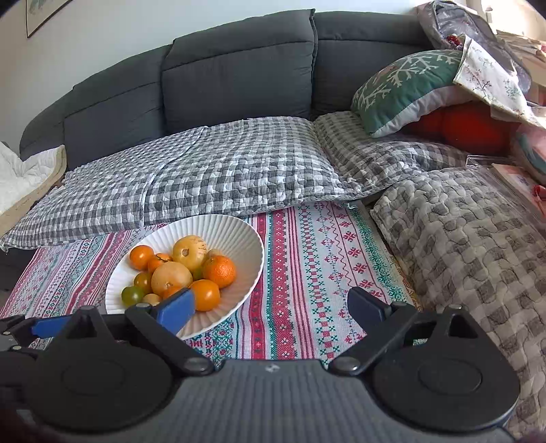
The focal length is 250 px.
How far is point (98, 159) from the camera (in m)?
0.87
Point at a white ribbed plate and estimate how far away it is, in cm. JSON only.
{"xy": [252, 269], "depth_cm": 27.3}
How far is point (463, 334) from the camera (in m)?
0.07
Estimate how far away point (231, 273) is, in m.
0.27
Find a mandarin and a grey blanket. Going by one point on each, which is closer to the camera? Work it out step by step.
Mandarin: at (219, 271), depth ≈ 26.7 cm
Grey blanket: at (460, 232), depth ≈ 22.3 cm
Comparison: 22.3 < 26.7
Closer: grey blanket
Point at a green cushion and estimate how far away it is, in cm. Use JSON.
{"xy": [405, 89], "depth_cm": 36.7}
